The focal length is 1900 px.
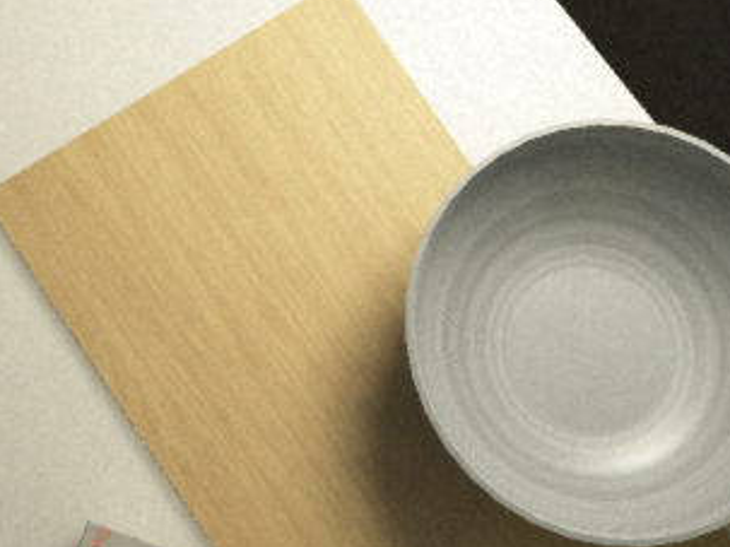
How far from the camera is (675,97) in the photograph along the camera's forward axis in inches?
58.17

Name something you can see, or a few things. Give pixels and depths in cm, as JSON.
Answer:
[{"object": "bowl", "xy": [620, 333], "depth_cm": 88.4}]

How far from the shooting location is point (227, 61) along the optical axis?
886 mm

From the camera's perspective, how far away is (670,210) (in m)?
0.887

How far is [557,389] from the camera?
87.3cm
